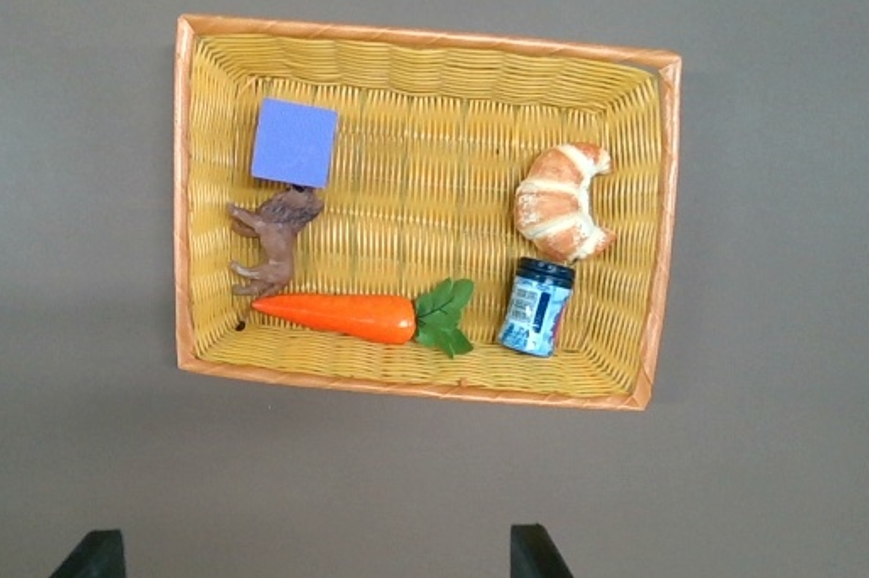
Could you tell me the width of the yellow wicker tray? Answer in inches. 15.5 inches
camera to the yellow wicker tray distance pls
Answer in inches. 22.3 inches
